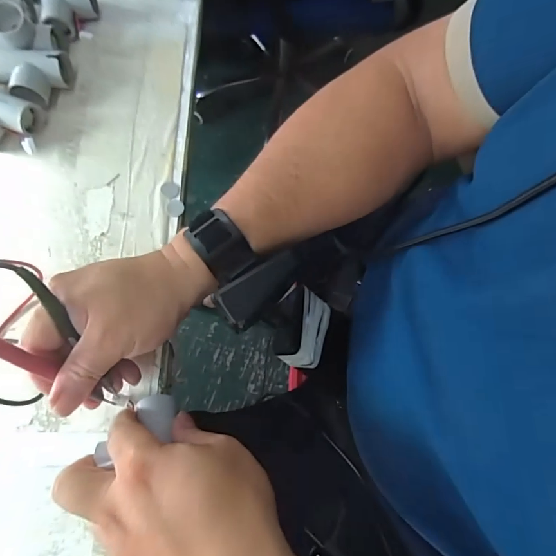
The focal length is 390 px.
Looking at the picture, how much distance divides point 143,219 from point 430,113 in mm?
267

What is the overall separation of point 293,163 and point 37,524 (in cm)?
33.0

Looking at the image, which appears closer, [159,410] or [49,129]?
[159,410]

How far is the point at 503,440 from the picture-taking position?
7.53 inches

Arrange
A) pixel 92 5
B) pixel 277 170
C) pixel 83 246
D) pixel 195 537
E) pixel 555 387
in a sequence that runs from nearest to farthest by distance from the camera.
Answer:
pixel 555 387 < pixel 195 537 < pixel 277 170 < pixel 83 246 < pixel 92 5

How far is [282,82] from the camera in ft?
4.12

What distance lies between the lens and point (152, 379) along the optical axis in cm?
33.1

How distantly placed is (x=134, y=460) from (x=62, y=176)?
0.30m

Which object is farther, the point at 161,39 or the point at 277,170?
the point at 161,39

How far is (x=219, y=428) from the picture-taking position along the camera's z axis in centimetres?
39.1

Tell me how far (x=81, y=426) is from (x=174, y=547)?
0.504ft

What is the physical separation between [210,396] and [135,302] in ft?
2.74

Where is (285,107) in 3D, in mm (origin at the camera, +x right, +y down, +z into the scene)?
(25, -573, 1308)

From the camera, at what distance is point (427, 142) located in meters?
0.29

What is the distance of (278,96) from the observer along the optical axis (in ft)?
4.21

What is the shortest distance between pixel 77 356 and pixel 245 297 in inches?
4.63

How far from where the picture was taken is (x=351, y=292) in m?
0.41

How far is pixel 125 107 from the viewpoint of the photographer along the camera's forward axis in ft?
1.36

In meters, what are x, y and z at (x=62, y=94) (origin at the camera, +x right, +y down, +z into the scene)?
(-0.234, -0.199, 0.422)

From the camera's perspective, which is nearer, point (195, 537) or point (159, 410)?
point (195, 537)

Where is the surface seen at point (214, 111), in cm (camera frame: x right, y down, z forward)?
(-21.2, -55.8, 129.8)

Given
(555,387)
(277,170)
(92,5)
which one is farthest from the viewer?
(92,5)

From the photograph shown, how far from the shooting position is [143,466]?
221 millimetres
